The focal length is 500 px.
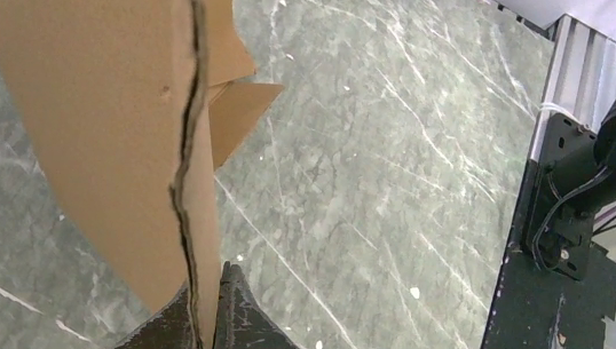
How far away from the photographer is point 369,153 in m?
0.502

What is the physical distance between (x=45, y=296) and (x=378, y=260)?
0.912 ft

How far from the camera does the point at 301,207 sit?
1.458 ft

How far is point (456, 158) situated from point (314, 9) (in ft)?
0.734

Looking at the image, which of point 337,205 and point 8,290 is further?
point 337,205

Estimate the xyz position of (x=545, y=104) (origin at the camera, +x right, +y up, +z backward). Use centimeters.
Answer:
(27.7, 8.1, -63.0)

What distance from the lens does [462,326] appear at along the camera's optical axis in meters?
0.448

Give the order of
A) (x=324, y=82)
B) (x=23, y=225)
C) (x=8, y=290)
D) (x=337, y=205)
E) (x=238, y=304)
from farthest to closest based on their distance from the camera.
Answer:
(x=324, y=82), (x=337, y=205), (x=23, y=225), (x=8, y=290), (x=238, y=304)

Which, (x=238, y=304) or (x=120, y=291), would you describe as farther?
(x=120, y=291)

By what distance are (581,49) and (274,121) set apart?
46.5 cm

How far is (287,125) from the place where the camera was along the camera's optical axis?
18.94 inches

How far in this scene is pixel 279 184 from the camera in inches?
17.61

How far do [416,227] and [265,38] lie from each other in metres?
0.244

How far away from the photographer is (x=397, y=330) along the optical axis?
0.423 meters

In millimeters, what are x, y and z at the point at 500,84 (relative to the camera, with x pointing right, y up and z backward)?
(223, 105, -623)

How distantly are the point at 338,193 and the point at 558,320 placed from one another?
0.239 meters

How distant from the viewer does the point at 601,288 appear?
523mm

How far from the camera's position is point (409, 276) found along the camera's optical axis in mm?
453

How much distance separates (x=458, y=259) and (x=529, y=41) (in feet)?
1.137

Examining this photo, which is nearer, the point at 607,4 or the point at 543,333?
the point at 543,333

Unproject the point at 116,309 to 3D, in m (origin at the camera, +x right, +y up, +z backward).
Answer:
(-0.142, -0.100, -0.345)

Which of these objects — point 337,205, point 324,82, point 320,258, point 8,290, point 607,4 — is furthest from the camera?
point 607,4

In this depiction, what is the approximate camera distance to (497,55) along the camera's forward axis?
64.6 cm
